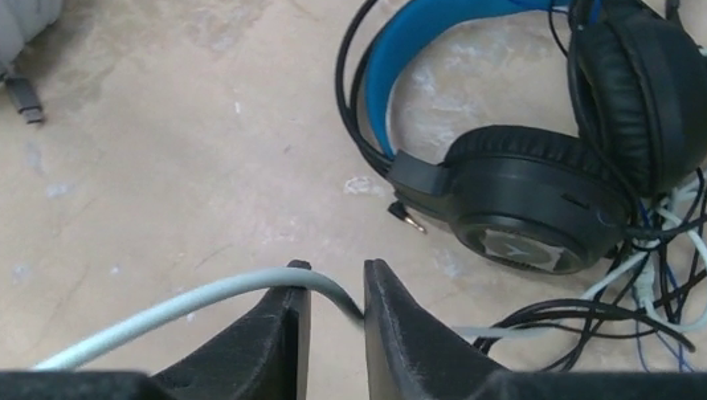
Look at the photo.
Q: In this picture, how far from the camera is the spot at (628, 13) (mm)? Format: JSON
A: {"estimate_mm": 307}
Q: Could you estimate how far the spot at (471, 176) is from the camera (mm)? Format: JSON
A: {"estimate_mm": 300}
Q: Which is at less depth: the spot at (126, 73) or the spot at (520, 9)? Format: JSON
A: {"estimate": "spot at (520, 9)"}
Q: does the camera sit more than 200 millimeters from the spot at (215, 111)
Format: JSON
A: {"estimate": true}
